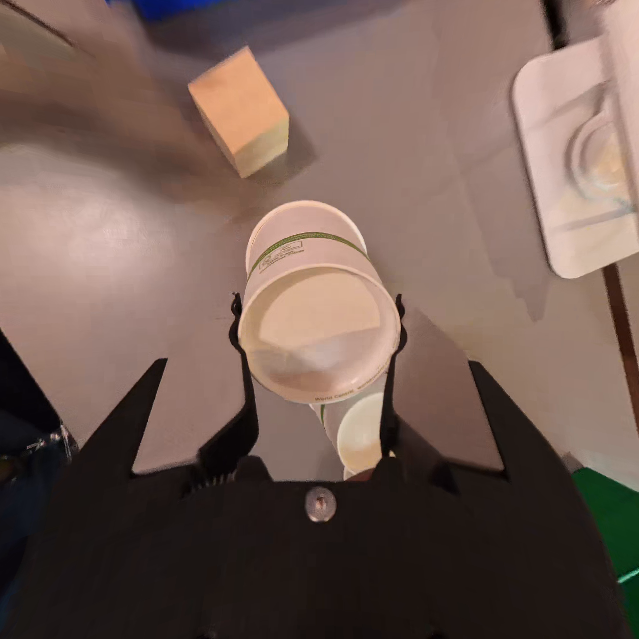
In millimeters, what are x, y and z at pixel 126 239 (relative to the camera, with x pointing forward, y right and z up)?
(236, -170, 70)

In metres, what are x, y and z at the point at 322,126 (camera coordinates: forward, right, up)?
(0.249, 0.003, 0.179)

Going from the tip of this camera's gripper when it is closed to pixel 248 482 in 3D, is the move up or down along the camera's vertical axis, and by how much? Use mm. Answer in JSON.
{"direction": "down", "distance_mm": 47}

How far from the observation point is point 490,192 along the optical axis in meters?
0.279

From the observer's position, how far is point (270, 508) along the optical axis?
4.9cm

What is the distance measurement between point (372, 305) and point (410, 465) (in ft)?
0.171

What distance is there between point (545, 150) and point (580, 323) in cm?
19.7

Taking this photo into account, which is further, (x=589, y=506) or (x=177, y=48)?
(x=589, y=506)

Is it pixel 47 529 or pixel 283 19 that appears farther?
pixel 283 19

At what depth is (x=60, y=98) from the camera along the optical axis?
21.7cm

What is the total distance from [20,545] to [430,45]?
0.642 meters

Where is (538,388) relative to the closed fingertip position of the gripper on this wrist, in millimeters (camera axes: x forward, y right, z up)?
(165, 260, -96)

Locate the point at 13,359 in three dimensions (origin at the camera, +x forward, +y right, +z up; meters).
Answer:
(0.310, -0.354, -0.046)

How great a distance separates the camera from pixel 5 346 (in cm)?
31.7

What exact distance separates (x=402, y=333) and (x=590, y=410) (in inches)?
15.62

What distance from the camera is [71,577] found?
0.143 ft

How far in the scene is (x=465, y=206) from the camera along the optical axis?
10.92 inches

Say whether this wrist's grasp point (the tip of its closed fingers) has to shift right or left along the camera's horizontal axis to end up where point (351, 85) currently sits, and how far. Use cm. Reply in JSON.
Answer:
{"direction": "right", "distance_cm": 3.0}

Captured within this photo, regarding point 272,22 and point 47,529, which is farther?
point 272,22

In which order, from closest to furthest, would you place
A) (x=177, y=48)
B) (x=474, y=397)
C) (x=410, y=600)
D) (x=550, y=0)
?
(x=410, y=600) → (x=474, y=397) → (x=177, y=48) → (x=550, y=0)

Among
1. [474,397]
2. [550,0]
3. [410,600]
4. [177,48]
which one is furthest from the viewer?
[550,0]

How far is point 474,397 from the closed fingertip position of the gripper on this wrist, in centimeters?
9.6

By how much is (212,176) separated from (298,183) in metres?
0.077

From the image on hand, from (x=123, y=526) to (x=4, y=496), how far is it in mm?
382

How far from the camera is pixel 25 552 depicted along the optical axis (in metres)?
0.278

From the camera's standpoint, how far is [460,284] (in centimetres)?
28.7

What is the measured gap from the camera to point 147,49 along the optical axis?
0.222 meters
